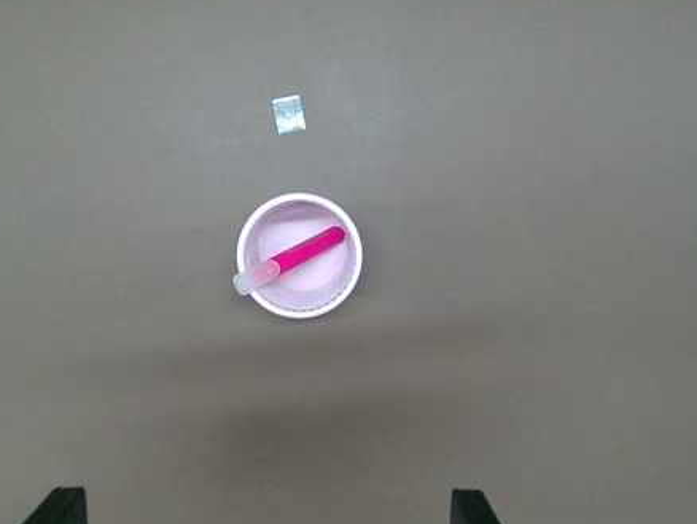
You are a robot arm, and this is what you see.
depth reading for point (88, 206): 516 millimeters
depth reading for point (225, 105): 514 millimeters
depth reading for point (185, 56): 507 millimeters
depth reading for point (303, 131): 521 millimeters
